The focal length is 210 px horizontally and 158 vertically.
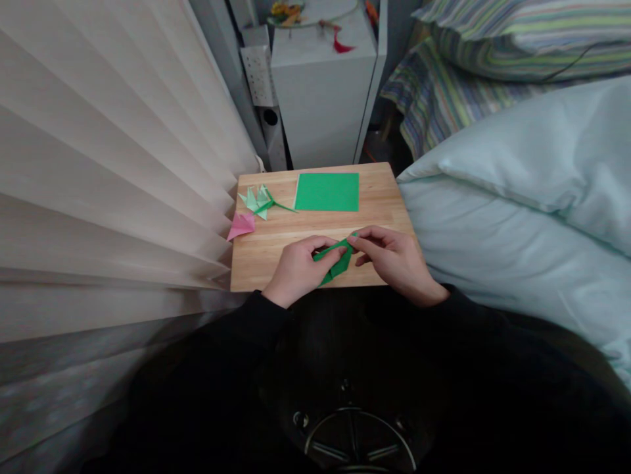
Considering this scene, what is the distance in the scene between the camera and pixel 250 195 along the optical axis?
48.2 cm

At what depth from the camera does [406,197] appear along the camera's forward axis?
1.728 ft

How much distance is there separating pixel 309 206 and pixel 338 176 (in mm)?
136

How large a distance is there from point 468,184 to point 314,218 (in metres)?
0.314

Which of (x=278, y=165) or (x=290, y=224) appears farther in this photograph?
(x=278, y=165)

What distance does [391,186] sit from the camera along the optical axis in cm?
52.5

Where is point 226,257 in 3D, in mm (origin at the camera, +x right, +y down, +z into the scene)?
(-213, 66, 484)

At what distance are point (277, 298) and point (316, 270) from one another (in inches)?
2.51

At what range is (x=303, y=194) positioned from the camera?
1.705 ft

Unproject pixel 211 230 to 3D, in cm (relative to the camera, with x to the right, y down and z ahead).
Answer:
(-20.5, -1.7, 39.8)

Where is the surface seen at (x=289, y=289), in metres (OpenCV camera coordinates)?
(-0.031, 0.083, 0.246)

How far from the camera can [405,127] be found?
790 mm

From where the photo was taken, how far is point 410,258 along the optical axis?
247 millimetres

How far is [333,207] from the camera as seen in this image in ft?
1.636

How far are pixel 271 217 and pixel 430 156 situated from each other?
378 millimetres

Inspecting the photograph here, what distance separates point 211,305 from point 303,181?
450 millimetres

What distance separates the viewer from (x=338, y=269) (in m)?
0.303

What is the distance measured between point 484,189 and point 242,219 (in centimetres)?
47.3

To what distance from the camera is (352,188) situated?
52.4cm
